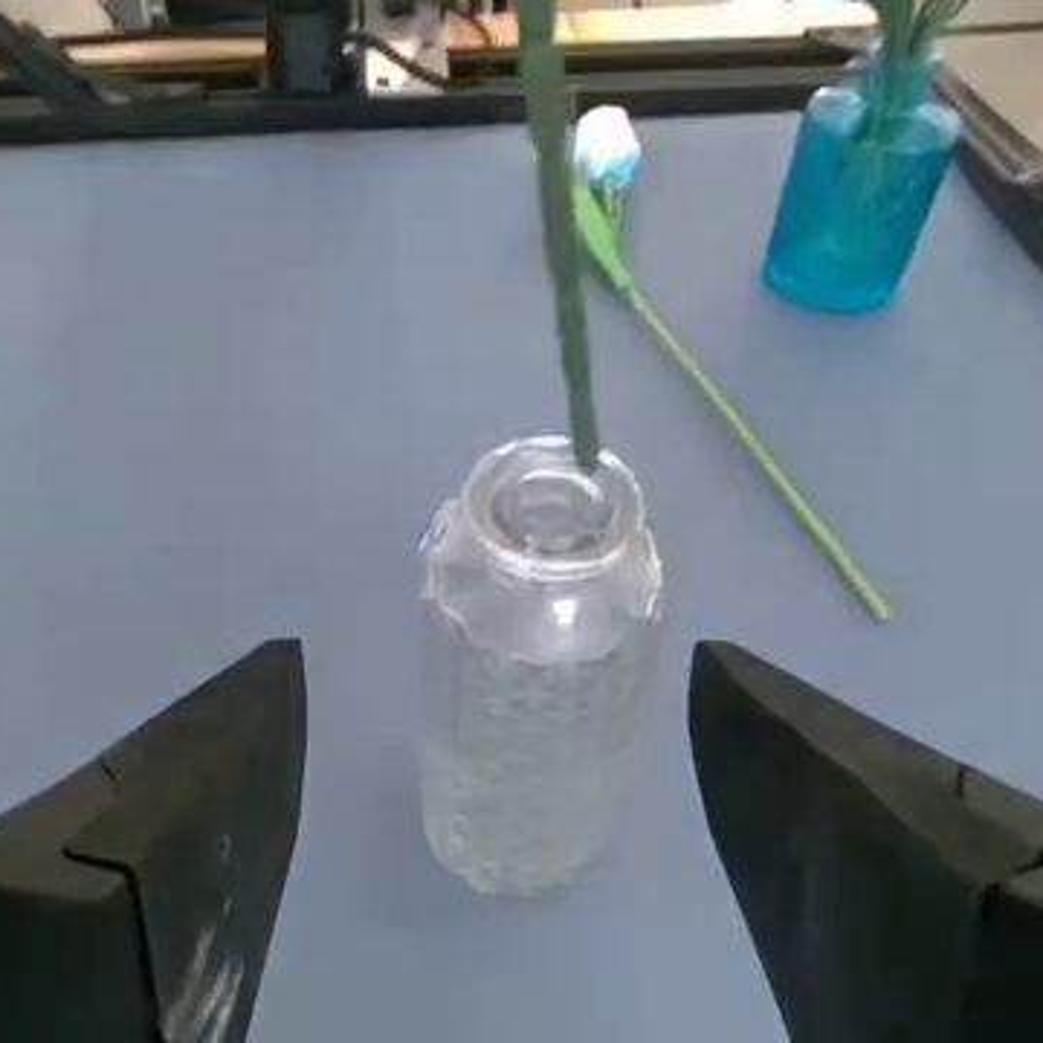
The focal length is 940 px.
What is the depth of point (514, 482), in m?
0.19
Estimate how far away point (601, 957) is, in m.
0.26
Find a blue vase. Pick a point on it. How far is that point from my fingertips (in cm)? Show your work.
Where the fingertips would meet: pixel (510, 684), depth ≈ 10.9 cm
Blue vase: pixel (861, 175), depth ≈ 39.7 cm
Ahead = object depth − fingertip depth = 39.7 − 10.9 = 28.8 cm
Right of the fingertips ≈ 17.9 cm
Down from the fingertips ≈ -16.8 cm
Distance = √(ahead² + right² + down²) = √(28.8² + 17.9² + (-16.8)²) = 37.8 cm
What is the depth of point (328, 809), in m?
0.28
